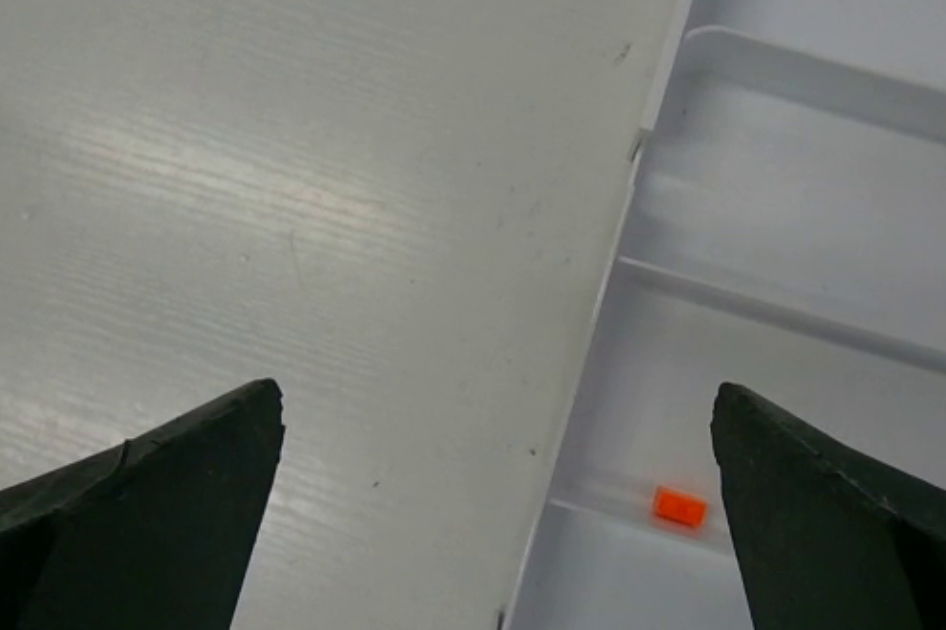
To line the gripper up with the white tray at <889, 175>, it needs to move 13.7 cm to the right.
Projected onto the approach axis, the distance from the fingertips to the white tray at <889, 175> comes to 12.9 cm.
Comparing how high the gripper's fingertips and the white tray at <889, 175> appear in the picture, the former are lower.
